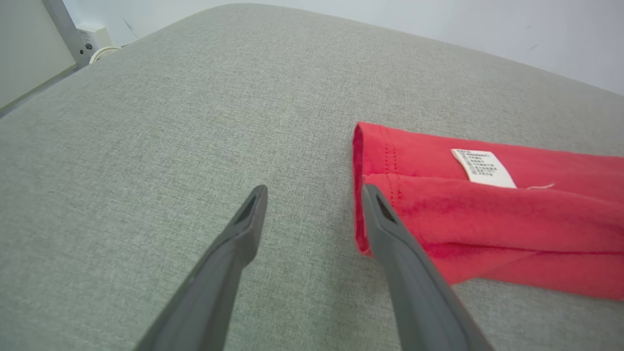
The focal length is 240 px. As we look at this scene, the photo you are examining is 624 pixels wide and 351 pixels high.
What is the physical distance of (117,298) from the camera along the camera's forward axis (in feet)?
0.334

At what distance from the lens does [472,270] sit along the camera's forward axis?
0.111 m

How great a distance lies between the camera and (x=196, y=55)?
217 millimetres

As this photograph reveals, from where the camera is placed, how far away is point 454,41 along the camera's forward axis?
466 millimetres

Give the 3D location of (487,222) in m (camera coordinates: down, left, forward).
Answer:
(0.017, -0.085, 0.110)

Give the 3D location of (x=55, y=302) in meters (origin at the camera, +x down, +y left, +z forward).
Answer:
(0.053, 0.115, 0.098)

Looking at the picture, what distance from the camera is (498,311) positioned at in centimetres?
11.0

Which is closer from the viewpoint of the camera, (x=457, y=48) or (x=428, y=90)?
(x=428, y=90)

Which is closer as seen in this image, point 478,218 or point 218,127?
point 478,218

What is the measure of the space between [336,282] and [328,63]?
0.194 meters

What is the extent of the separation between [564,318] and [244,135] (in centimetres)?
20.5

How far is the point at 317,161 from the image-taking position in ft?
0.488

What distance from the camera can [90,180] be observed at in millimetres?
131

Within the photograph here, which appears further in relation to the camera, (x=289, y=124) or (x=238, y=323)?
(x=289, y=124)

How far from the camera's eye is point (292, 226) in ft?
0.413

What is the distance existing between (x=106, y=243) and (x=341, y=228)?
0.120 m

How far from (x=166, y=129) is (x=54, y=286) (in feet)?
0.337
